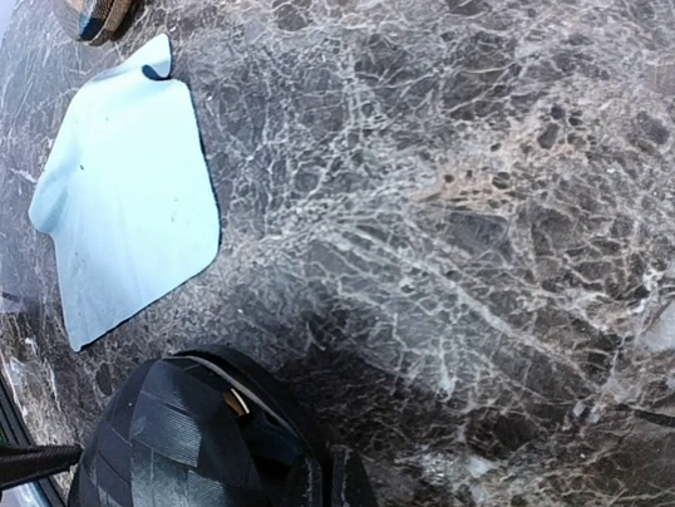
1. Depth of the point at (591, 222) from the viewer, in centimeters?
8cm
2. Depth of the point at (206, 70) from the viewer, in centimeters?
14cm
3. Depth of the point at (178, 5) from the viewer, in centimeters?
15cm
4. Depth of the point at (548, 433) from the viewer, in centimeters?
8cm
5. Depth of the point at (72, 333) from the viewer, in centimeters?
20cm
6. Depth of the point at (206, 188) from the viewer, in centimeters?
14cm
